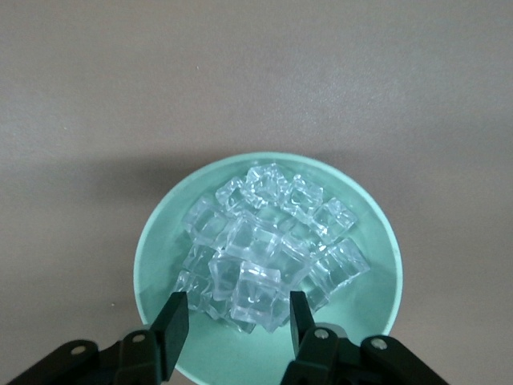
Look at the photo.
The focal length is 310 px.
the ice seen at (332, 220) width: 2.2 centimetres.
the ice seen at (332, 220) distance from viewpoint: 17.2 centimetres.
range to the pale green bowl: 18.0 centimetres.
